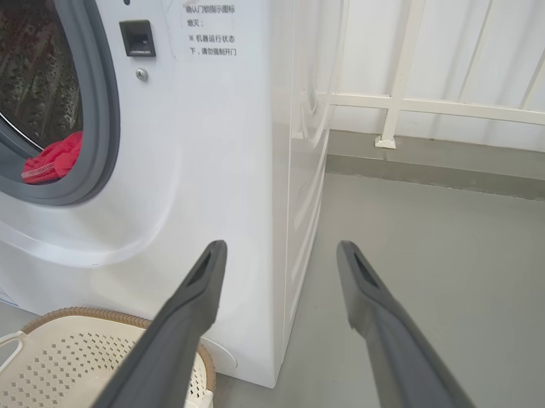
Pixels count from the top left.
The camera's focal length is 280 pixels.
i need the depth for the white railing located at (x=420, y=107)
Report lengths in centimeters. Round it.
Roughly 101 cm from the viewpoint.
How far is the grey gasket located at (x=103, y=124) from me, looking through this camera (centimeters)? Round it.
It's roughly 24 cm from the lens.
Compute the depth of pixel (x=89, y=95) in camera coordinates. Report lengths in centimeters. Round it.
Its depth is about 22 cm.
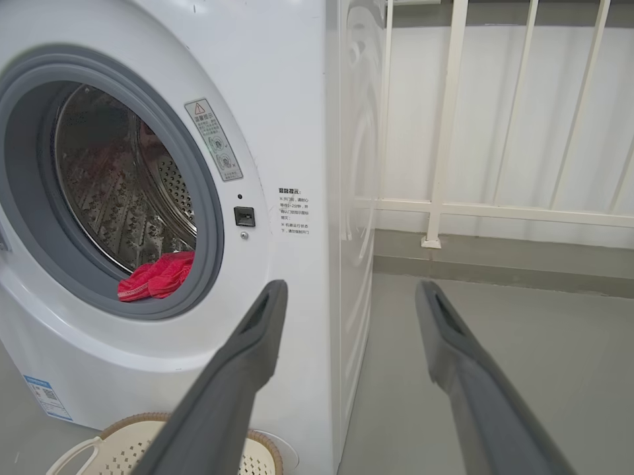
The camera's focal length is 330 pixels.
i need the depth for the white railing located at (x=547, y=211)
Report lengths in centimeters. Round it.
Roughly 110 cm from the viewpoint.
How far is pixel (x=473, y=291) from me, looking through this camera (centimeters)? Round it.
It's roughly 107 cm from the lens.
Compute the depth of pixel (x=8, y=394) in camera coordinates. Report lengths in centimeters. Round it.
Its depth is about 74 cm.
